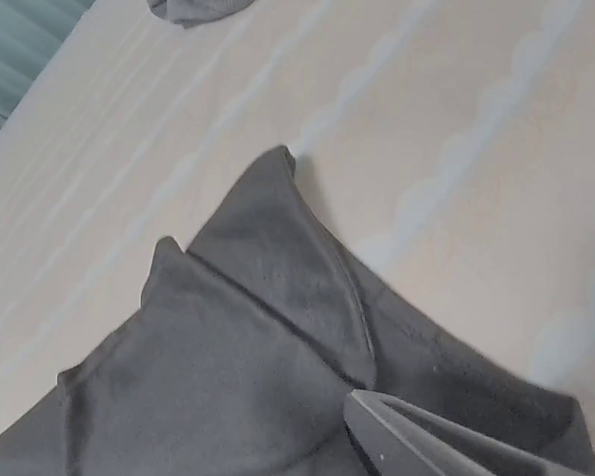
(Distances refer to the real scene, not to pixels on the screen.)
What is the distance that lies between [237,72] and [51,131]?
18.43 inches

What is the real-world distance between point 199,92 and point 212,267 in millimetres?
177

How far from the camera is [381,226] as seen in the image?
0.17 meters

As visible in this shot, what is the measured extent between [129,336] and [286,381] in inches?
4.21

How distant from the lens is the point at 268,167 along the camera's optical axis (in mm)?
185

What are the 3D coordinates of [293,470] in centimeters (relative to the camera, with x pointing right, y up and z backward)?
(0.3, -8.2, -13.1)

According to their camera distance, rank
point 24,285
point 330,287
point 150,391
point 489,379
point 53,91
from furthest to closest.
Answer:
point 53,91
point 24,285
point 150,391
point 330,287
point 489,379

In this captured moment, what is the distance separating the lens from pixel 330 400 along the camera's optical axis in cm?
13.3

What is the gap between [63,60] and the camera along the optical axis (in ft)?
2.74

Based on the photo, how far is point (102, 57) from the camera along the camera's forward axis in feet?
1.82

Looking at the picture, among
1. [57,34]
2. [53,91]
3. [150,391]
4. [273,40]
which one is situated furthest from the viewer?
[57,34]

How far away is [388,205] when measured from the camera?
0.18 m

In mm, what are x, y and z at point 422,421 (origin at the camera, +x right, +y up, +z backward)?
(30, -40, -86)

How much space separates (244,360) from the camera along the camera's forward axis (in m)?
0.16

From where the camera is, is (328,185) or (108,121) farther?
(108,121)

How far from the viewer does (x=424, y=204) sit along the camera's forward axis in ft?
0.55

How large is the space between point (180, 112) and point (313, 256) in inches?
8.11

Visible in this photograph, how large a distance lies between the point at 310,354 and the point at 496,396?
65mm

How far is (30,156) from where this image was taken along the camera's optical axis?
1.890 feet

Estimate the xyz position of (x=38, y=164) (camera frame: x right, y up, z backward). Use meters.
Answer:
(-0.406, 0.118, -0.515)

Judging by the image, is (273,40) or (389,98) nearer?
(389,98)

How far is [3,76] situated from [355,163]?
1635 millimetres
